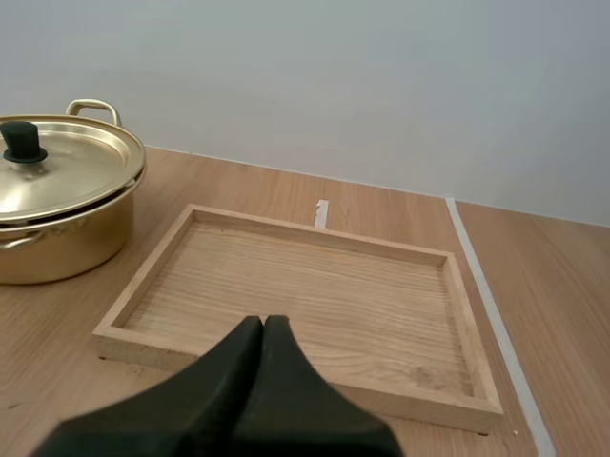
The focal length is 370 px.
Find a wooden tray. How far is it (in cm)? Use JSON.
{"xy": [377, 309], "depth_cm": 30.2}
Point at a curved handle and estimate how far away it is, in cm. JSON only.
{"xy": [77, 105], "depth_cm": 36.1}
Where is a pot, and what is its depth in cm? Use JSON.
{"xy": [72, 168], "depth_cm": 28.9}
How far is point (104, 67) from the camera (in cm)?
44.3
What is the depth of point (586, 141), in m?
0.427
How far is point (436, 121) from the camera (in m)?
0.435
